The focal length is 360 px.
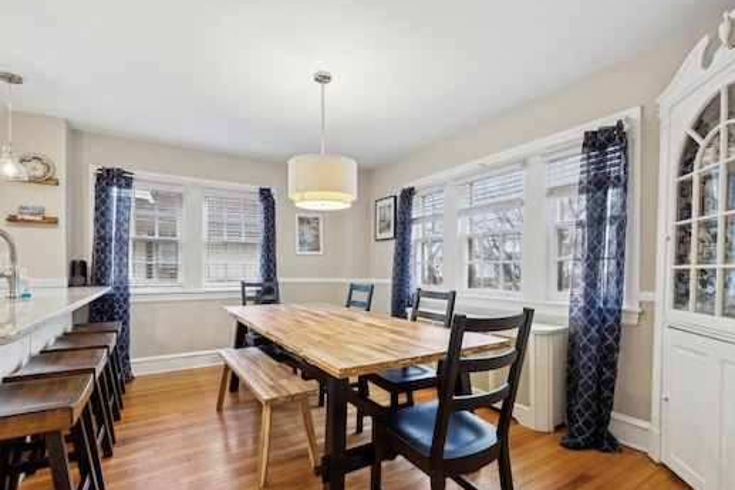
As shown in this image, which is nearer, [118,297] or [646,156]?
[646,156]

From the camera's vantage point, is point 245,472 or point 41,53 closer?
point 245,472

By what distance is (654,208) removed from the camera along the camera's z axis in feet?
7.39

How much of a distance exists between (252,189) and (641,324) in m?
4.04

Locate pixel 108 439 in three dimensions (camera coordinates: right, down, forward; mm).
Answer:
(-1576, 1190, 2110)

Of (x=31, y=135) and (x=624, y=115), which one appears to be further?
(x=31, y=135)

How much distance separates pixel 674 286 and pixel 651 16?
1.49 metres

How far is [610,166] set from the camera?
2405 mm

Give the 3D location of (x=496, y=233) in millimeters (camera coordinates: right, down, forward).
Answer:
(1199, -96, 3348)

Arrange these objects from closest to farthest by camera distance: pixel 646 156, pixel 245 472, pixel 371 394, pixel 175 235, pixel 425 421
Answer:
pixel 425 421 < pixel 245 472 < pixel 646 156 < pixel 371 394 < pixel 175 235

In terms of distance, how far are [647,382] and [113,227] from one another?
462cm

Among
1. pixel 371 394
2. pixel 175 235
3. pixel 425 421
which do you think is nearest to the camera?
pixel 425 421

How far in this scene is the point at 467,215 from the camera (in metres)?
3.64

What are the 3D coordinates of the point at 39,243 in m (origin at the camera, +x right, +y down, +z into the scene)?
(-2.96, 0.00, 3.21)

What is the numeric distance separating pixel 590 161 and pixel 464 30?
1.22 m

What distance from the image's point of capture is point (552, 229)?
2.89m

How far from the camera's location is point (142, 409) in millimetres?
2784

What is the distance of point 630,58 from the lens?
241 cm

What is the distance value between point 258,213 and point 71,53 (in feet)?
7.98

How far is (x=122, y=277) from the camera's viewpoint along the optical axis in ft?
11.7

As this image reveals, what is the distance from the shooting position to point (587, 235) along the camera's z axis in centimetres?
243

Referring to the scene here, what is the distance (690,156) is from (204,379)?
165 inches

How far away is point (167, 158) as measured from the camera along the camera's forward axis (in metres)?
4.01
